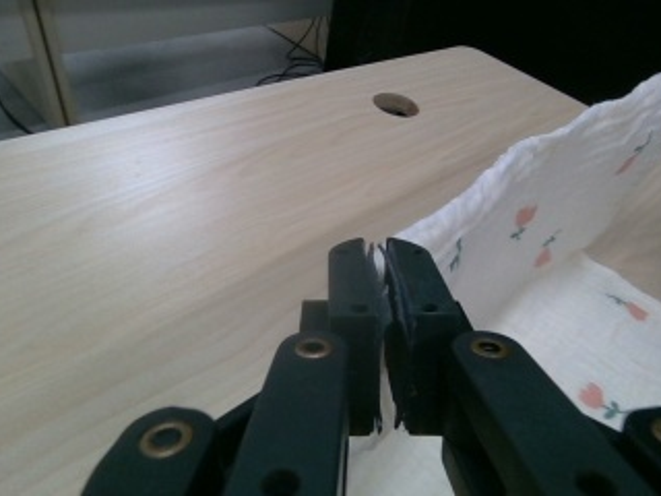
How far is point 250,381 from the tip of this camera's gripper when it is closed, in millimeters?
135

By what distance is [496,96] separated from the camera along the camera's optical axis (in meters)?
0.526

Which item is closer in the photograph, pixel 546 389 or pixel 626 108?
pixel 546 389

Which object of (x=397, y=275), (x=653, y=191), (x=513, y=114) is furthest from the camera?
(x=513, y=114)

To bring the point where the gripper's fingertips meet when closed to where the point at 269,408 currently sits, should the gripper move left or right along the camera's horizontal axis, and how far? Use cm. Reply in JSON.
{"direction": "left", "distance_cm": 1.9}

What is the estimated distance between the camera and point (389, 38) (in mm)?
1413

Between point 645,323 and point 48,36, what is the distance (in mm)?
1371

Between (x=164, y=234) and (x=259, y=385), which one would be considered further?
(x=164, y=234)

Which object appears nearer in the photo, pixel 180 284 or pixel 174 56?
pixel 180 284

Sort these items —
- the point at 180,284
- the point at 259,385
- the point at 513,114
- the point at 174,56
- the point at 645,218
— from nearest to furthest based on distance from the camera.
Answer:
the point at 259,385, the point at 180,284, the point at 645,218, the point at 513,114, the point at 174,56

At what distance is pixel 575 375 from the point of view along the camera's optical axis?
0.260m

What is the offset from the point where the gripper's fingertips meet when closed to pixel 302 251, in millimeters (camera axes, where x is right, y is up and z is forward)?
(-29, 4, 179)

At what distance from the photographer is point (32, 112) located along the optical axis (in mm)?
1331

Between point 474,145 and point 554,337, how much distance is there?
21.8cm

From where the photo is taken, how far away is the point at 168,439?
56 millimetres

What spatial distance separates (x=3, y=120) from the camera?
130.6 centimetres

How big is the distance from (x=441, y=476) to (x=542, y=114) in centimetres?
44.4

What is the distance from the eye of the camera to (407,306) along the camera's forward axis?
8.0 centimetres

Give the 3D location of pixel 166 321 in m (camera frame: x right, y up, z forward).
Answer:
(-0.087, -0.039, 0.237)

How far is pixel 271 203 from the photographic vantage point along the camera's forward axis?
319 millimetres

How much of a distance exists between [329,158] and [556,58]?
929mm

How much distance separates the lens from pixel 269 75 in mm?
1802

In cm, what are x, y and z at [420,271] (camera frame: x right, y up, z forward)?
(1.8, -0.5, 9.0)

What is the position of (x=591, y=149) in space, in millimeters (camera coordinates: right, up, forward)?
(135, 51, 230)

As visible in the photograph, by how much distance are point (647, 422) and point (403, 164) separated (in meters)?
0.343

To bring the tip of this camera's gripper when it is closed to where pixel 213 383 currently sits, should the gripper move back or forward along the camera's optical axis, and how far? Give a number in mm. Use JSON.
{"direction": "forward", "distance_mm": 106}

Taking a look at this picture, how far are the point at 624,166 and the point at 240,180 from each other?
24.8 centimetres
